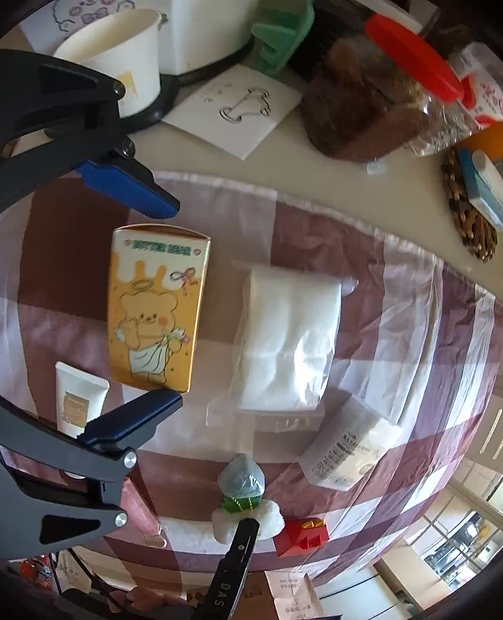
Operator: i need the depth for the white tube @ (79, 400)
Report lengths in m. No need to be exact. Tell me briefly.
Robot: Somewhere near 0.13 m.
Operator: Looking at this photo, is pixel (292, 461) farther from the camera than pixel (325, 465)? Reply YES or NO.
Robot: YES
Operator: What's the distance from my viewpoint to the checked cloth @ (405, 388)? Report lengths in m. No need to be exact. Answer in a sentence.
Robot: The depth is 0.19 m.
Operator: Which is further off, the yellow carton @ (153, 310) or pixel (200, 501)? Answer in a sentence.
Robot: It would be pixel (200, 501).
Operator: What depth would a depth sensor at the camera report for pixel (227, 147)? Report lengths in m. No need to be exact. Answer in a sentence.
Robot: It's 0.14 m away.
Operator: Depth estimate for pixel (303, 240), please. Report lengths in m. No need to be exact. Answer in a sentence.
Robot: The depth is 0.16 m.
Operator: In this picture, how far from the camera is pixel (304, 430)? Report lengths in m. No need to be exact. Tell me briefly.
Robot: Depth: 0.18 m.
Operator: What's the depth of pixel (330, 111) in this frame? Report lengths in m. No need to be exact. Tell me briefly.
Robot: Roughly 0.11 m.
